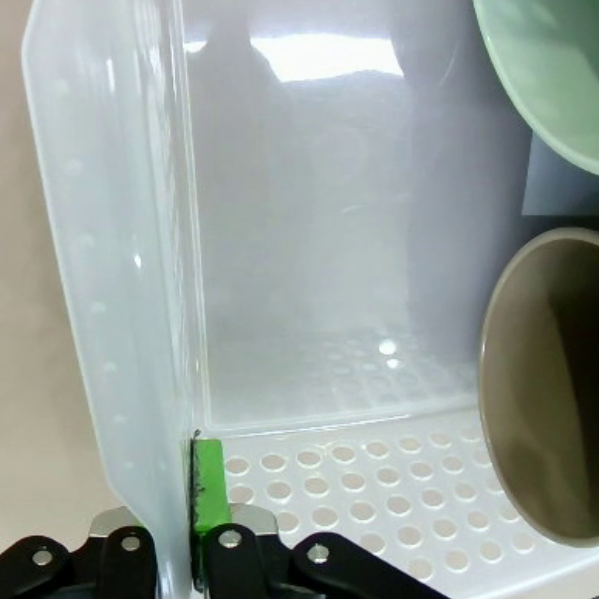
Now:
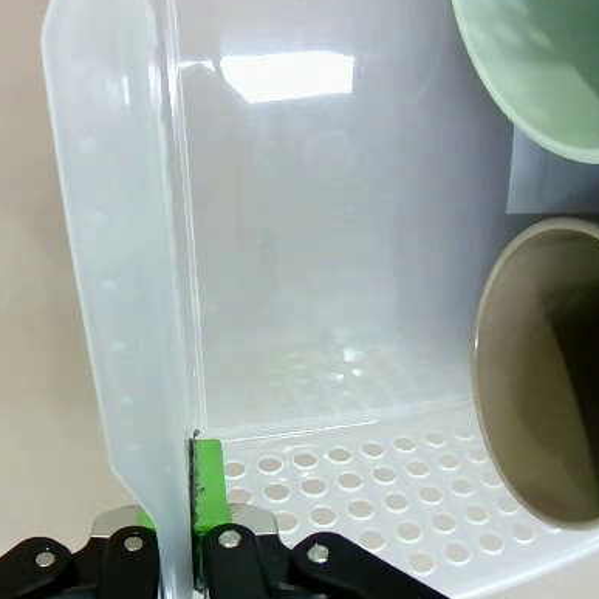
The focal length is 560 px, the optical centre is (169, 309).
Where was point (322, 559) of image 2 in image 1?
on the gripper
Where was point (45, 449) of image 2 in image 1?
out of view
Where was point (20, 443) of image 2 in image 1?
out of view
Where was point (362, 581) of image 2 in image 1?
on the gripper
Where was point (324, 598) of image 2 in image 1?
on the gripper
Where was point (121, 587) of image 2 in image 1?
on the gripper
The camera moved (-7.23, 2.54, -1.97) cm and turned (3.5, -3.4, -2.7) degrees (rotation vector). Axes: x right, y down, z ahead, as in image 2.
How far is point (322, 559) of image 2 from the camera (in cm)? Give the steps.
Same point in image 1: it moves with the camera, so can't triangulate
Estimated depth ≈ 9.2 cm
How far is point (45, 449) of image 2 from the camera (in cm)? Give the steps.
Same point in image 1: out of view, so can't triangulate
Estimated depth ≈ 23.8 cm
